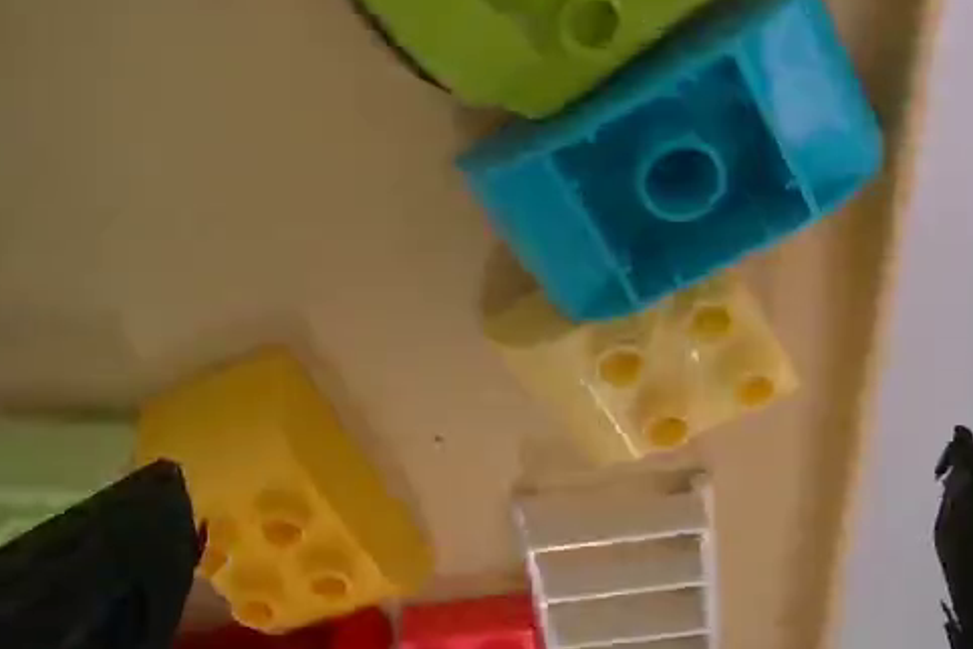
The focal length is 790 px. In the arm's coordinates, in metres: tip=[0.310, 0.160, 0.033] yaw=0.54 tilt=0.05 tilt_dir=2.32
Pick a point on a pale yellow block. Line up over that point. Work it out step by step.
Pale yellow block: at (667, 373)
Where the gripper would land: (571, 332)
Gap right in the picture ≈ 0.017 m
Gap up in the picture ≈ -0.009 m
Picture right, in the arm's axes = (cos(yaw), sin(yaw)) = (cos(0.54), sin(0.54)) = (0.858, 0.514)
Picture up, in the arm's axes = (-sin(yaw), cos(yaw)) = (-0.514, 0.858)
Move = gap right × picture right + gap up × picture up = 0.017 × (0.858, 0.514) + (-0.009) × (-0.514, 0.858) = (0.019, 0.001) m
Goal = tip + move = (0.310, 0.160) + (0.019, 0.001) = (0.329, 0.161) m
Distance to move = √(0.019² + 0.001²) = 0.019 m
Lined up before moving (within 0.02 m)? 0.019 < 0.02, so yes
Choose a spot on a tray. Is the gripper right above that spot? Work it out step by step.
Tray: at (168, 170)
Where the gripper would land: (571, 332)
Gap right in the picture ≈ -0.069 m
Gap up in the picture ≈ 0.024 m
Picture right, in the arm's axes = (cos(yaw), sin(yaw)) = (cos(0.54), sin(0.54)) = (0.858, 0.514)
Picture up, in the arm's axes = (-sin(yaw), cos(yaw)) = (-0.514, 0.858)
Move = gap right × picture right + gap up × picture up = -0.069 × (0.858, 0.514) + 0.024 × (-0.514, 0.858) = (-0.072, -0.015) m
Goal = tip + move = (0.310, 0.160) + (-0.072, -0.015) = (0.238, 0.145) m
Distance to move = √((-0.072)² + (-0.015)²) = 0.074 m
Lined up (within 0.02 m)? 0.074 ≥ 0.02, so no
